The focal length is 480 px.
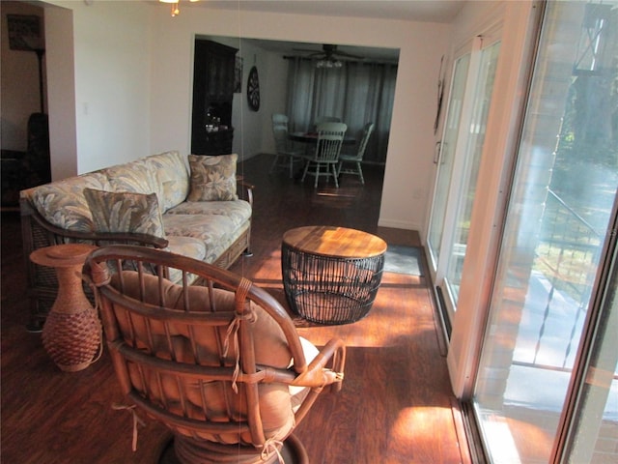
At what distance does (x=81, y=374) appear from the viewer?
90.7 inches

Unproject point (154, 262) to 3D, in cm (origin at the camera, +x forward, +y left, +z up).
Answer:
(118, 38, -7)

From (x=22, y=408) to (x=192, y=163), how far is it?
2352mm

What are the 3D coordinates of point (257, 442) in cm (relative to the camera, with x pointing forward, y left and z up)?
(142, 15, -62)

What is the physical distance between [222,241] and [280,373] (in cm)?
208

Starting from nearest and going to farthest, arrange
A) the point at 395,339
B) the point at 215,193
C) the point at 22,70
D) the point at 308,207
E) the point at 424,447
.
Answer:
the point at 424,447, the point at 395,339, the point at 215,193, the point at 22,70, the point at 308,207

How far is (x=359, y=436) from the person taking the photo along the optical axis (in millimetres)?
2053

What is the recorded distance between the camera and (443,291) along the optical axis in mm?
3654

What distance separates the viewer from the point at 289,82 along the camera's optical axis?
399 inches

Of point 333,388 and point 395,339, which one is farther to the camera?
point 395,339

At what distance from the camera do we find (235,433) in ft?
4.59

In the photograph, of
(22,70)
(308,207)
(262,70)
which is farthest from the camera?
(262,70)

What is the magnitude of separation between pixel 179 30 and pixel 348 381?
4.41 meters

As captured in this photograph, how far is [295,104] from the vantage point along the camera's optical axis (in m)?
10.2

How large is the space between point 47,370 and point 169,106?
12.6 ft

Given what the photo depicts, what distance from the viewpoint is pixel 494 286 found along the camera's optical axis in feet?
6.90

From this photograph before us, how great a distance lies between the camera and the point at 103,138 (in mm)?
4750

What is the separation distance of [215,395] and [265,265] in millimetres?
2622

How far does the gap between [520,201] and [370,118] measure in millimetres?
8448

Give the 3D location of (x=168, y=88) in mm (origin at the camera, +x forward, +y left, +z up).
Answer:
(5465, 1587, 1620)

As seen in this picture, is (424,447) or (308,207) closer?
(424,447)

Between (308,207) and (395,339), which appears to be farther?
(308,207)

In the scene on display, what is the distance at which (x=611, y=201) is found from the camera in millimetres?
1225
